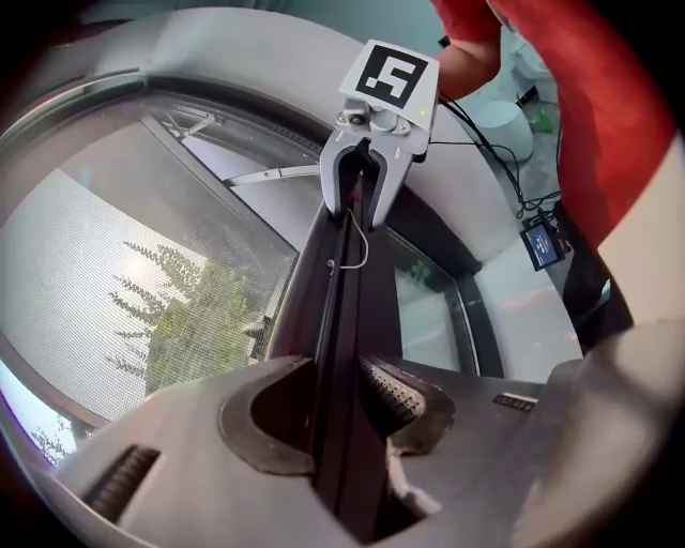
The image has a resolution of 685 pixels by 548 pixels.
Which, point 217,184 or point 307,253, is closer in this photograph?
point 307,253

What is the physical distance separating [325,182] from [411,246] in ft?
1.483

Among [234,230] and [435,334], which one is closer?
[234,230]

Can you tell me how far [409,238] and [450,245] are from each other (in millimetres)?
166

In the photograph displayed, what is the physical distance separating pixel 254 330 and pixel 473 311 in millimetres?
766

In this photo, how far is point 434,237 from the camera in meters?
0.506

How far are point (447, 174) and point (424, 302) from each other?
56.6 centimetres

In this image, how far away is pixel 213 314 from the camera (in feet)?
1.108

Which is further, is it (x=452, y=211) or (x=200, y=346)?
(x=452, y=211)

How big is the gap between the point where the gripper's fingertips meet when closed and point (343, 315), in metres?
0.026

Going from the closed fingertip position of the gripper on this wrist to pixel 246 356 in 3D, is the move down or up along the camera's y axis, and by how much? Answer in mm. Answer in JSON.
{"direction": "down", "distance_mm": 159}

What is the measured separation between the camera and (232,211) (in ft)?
1.433

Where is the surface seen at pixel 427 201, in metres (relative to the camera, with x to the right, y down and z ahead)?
(0.258, -0.222, 0.424)

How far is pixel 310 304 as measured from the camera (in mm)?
116

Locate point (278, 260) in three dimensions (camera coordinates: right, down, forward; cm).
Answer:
(-21.2, -5.3, 53.3)

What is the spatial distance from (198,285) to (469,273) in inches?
37.40

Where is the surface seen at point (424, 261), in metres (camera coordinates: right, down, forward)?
(0.323, -0.056, 0.585)

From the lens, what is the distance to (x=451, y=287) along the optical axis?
2.112 ft

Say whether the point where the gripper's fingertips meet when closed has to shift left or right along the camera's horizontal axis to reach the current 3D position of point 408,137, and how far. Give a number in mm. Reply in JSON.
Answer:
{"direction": "right", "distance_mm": 61}

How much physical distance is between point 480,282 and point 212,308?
0.940 m

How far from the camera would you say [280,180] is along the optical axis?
0.398m

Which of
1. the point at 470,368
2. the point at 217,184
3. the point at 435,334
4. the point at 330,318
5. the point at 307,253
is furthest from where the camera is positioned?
the point at 435,334

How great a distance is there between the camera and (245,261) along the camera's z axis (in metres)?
0.445

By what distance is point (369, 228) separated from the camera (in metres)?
0.164

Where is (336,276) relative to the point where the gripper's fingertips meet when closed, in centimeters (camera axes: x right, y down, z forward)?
(-1.1, -5.3, 2.1)

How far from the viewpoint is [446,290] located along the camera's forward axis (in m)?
0.662

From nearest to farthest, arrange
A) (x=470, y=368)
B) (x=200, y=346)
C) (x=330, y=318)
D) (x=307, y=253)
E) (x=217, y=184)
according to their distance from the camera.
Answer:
(x=330, y=318)
(x=307, y=253)
(x=200, y=346)
(x=217, y=184)
(x=470, y=368)
